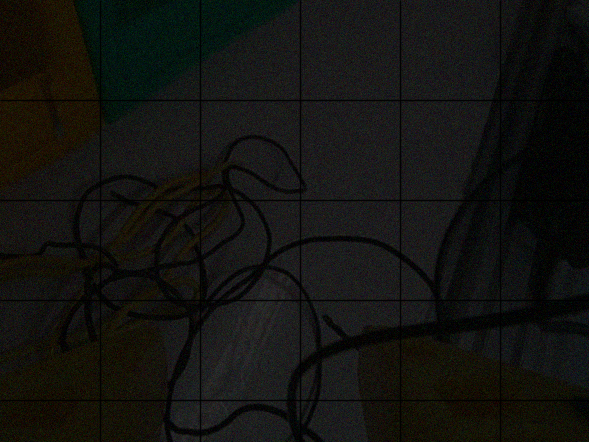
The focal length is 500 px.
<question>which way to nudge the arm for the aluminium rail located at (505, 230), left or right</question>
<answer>Right.</answer>
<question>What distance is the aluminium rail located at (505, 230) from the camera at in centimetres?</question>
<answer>Approx. 31.4 cm.</answer>
